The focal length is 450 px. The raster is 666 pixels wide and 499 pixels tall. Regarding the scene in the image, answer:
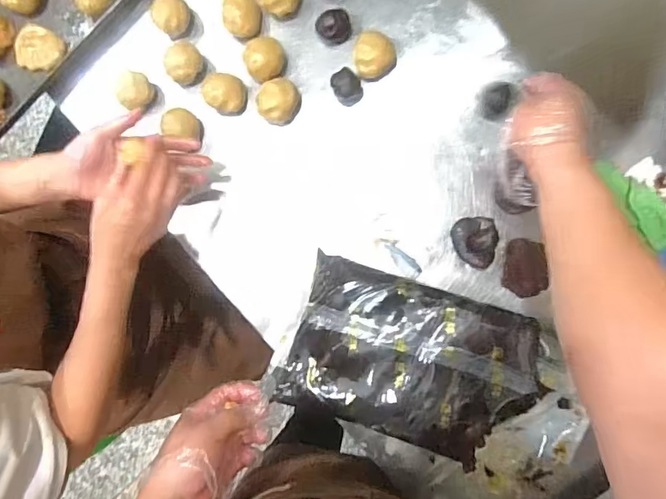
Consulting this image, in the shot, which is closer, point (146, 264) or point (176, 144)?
point (176, 144)

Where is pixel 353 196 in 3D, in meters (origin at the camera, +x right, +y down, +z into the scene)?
(0.029, -0.079, 0.680)

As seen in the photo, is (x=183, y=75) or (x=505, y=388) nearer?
(x=505, y=388)

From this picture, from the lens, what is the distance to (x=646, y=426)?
304mm

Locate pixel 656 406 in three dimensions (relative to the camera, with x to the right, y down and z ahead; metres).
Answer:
(0.206, 0.100, 0.302)

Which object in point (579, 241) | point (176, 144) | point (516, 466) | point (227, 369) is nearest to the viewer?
point (579, 241)

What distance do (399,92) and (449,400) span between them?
416mm

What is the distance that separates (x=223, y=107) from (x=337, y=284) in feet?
0.95

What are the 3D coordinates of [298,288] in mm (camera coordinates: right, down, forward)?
(-53, 59, 681)

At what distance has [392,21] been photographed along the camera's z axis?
0.64m

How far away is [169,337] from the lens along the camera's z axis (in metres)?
0.73

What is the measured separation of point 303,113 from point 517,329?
41.3 cm

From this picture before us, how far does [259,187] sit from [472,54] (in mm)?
349

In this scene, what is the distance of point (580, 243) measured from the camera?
0.39 m

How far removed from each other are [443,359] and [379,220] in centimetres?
22.6

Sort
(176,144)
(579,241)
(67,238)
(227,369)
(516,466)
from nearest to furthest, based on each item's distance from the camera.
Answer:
(579,241) → (176,144) → (516,466) → (67,238) → (227,369)

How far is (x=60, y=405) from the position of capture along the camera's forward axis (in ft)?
1.50

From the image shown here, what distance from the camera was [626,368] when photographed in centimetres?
32.3

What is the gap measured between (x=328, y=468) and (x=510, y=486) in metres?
0.23

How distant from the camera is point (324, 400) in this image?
568 mm

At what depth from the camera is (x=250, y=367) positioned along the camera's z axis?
0.77 m

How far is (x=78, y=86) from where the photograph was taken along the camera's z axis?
682 millimetres

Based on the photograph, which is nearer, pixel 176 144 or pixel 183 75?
pixel 176 144
